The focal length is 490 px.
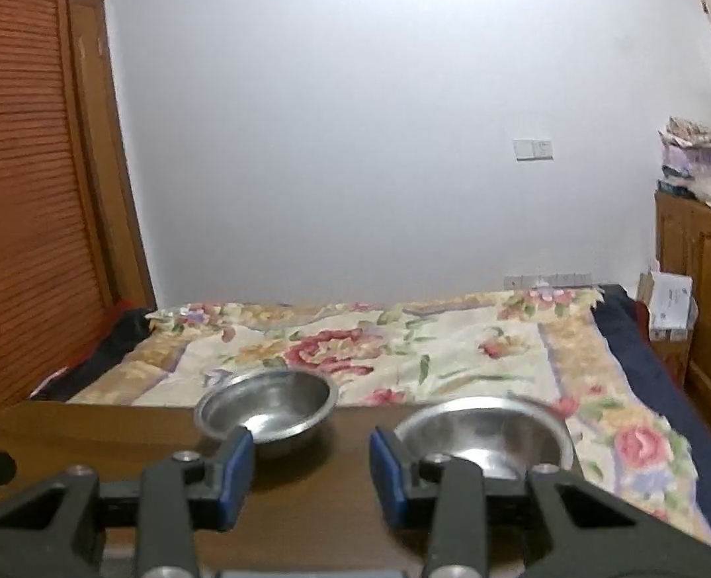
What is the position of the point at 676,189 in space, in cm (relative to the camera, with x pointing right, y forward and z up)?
(131.5, 166.2, 42.4)

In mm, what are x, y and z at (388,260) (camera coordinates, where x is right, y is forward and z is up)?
(147, 2178, 128)

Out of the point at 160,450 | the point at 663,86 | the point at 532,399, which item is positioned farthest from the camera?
the point at 663,86

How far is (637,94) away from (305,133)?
1.487 metres

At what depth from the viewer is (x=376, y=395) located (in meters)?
1.005

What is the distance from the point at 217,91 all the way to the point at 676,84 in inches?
82.34

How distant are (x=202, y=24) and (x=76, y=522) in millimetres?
2424

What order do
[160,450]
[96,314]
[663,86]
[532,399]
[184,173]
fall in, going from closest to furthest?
1. [160,450]
2. [532,399]
3. [96,314]
4. [663,86]
5. [184,173]

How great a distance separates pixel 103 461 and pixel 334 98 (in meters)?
1.895

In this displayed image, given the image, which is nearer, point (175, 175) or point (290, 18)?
point (290, 18)

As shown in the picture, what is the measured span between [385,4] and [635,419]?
184.2 cm

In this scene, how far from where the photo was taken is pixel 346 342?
128.8 cm

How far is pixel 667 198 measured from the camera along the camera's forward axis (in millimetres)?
1723

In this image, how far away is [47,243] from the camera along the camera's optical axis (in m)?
1.140

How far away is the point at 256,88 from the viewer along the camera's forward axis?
6.750 ft

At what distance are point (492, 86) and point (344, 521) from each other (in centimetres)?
195.9

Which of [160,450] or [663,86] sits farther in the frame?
[663,86]

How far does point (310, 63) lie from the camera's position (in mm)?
1984

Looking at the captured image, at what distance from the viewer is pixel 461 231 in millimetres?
2087

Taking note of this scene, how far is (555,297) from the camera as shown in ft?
4.379

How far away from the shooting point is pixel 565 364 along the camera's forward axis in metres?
1.020

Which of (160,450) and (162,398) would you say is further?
(162,398)

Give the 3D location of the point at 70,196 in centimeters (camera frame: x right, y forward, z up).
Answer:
(-81.9, 123.9, 28.5)
